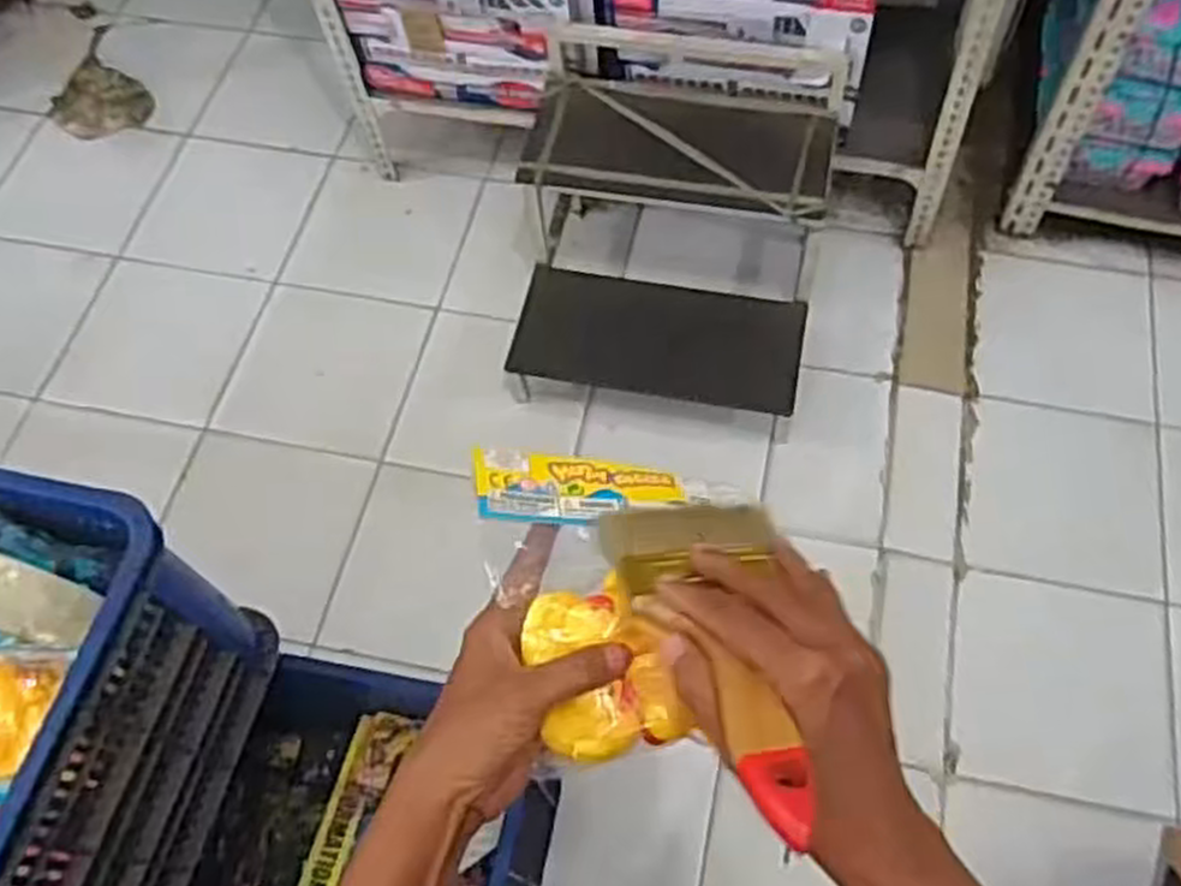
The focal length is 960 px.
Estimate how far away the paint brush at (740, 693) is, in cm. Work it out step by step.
Opposite edges: (605, 516), (809, 853)
True size parallel to the image plane ≈ 16.0 cm
Size in pixels = √((809 - 605)² + (853 - 516)²) = 394 px
Distance from the camera = focal length × true size / size in pixels = 960 × 16.0 / 394 = 39.0 cm
